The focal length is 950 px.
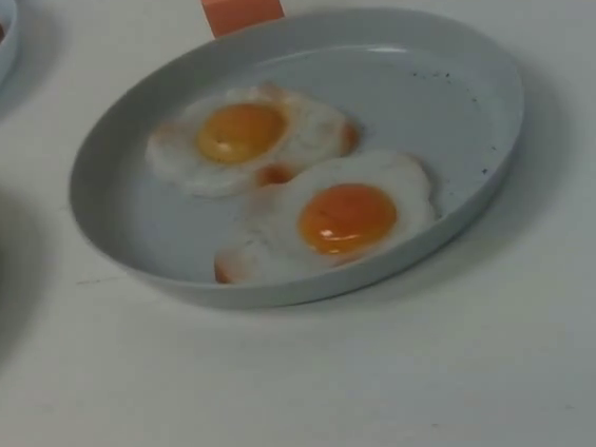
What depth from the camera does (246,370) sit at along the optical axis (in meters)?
0.332

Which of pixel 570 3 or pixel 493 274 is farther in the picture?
pixel 570 3

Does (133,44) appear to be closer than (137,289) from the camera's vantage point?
No

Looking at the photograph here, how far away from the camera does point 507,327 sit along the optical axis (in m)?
0.314

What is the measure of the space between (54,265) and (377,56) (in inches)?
6.75

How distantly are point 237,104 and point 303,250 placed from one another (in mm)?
109

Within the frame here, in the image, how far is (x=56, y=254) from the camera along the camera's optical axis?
0.410 metres

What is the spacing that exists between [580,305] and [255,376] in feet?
0.370

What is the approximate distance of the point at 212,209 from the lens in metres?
0.398

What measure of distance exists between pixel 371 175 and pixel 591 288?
104 mm

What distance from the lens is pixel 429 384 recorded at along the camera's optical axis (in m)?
0.305

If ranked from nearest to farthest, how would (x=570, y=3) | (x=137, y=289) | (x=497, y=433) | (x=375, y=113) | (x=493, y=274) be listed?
1. (x=497, y=433)
2. (x=493, y=274)
3. (x=137, y=289)
4. (x=375, y=113)
5. (x=570, y=3)

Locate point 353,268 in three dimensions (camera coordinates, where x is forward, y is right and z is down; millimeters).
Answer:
(331, 19, 15)

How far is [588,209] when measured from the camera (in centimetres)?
34.7

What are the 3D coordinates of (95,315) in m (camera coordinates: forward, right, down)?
(0.374, -0.074, 0.035)

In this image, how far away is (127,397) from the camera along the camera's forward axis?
0.337m

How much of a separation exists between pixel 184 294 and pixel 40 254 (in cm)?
8.7

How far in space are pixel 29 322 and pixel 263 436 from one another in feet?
0.391

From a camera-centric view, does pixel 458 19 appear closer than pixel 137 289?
No

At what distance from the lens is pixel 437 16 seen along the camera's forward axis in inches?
17.28

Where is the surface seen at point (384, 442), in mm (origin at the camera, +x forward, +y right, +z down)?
(292, 26, 68)

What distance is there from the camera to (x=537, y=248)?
339mm

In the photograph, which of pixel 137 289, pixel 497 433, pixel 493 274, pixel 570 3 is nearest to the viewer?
pixel 497 433
